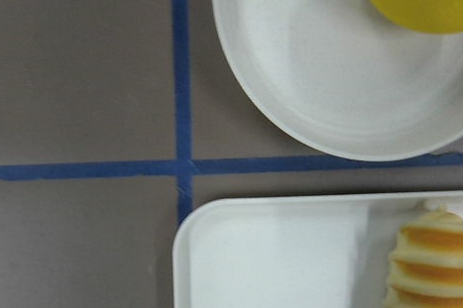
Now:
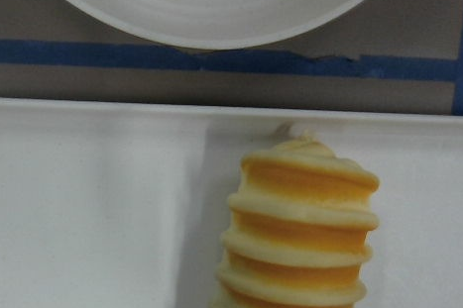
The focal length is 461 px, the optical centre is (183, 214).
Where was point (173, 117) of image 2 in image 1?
[346, 201]
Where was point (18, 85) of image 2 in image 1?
[241, 187]
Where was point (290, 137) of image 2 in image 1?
[427, 209]
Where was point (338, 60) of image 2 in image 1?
[453, 156]
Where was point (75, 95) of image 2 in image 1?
[279, 191]
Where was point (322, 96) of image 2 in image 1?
[444, 180]
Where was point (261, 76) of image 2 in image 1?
[402, 170]
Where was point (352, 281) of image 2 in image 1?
out of view
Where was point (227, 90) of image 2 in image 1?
[380, 180]
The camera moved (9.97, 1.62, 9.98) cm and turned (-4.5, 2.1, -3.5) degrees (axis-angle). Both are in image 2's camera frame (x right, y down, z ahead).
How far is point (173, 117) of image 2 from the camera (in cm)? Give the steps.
Same point in image 1: (346, 201)
Lens distortion: small
Corrected for the turn = (346, 201) rotated by (4.5, -2.1, 3.5) degrees = (329, 174)
Disparity in x = 329 - 173 = 156 px
Pixels from centre = 329 - 183 = 146 px
Depth = (focal length · move right - pixels from centre · move ahead) / disparity = (461 · 9.97 - 146 · 9.98) / 156 = (4596.17 - 1457.08) / 156 = 3139.09 / 156 = 20.1 cm
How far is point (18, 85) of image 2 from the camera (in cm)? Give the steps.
Same point in image 1: (241, 187)
Lens distortion: small
Corrected for the turn = (241, 187) rotated by (4.5, -2.1, 3.5) degrees = (227, 154)
Disparity in x = 227 - 18 = 209 px
Pixels from centre = 227 - 183 = 44 px
Depth = (focal length · move right - pixels from centre · move ahead) / disparity = (461 · 9.97 - 44 · 9.98) / 209 = (4596.17 - 439.12) / 209 = 4157.05 / 209 = 19.9 cm
